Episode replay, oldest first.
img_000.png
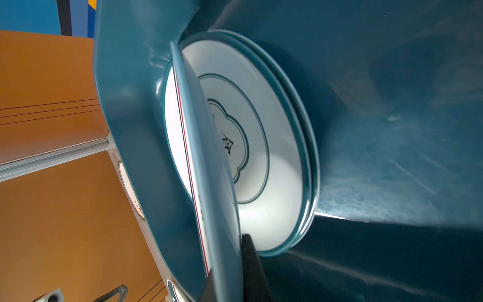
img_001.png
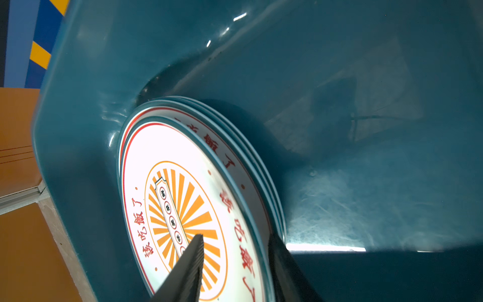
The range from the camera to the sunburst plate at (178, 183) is 13.4 centimetres.
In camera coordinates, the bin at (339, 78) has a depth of 9.2 centimetres.
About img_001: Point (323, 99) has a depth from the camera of 9.8 centimetres.
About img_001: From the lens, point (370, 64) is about 8.5 centimetres away.
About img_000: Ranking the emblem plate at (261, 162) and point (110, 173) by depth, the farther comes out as point (110, 173).
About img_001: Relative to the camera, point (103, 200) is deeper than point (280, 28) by 10.8 centimetres.
